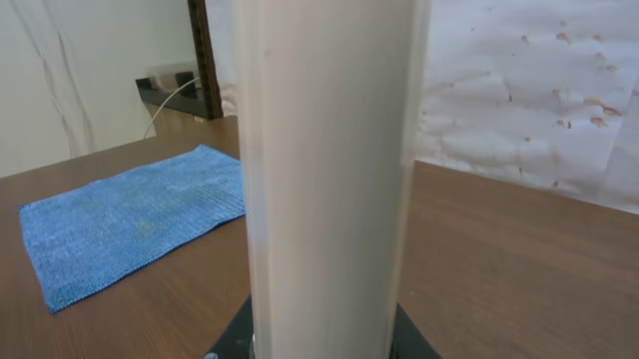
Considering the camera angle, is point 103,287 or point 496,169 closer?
point 103,287

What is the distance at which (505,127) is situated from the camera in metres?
0.422

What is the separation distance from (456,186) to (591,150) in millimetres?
149

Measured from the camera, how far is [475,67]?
16.73 inches

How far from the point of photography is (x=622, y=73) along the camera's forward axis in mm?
331

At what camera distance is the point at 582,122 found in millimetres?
365

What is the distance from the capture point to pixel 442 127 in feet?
1.584

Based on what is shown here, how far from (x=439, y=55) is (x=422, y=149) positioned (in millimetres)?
140

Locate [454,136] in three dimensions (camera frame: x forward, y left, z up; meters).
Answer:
(0.473, -0.199, 0.067)

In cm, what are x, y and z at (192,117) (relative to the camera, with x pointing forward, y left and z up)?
(118.6, 45.5, 23.7)

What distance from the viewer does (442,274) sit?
11.78 inches

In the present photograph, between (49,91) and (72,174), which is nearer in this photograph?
(72,174)

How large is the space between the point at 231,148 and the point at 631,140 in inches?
23.40

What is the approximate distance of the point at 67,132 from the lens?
1.345 meters

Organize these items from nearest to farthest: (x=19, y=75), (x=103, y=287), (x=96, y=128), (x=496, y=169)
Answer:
(x=103, y=287) < (x=496, y=169) < (x=19, y=75) < (x=96, y=128)

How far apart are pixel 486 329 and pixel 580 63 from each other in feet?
1.001

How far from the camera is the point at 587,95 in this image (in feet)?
1.161

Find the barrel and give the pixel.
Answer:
(329, 179)
